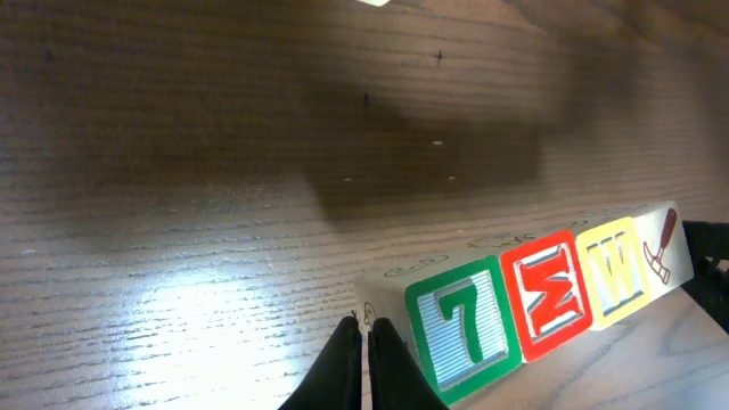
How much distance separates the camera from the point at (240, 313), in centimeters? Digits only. 13.9
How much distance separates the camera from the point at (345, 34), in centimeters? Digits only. 13.6
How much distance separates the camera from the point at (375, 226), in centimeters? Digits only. 15.7
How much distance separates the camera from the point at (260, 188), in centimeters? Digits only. 13.3
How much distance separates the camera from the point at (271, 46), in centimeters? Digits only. 12.6
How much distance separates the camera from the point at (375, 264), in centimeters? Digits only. 16.1
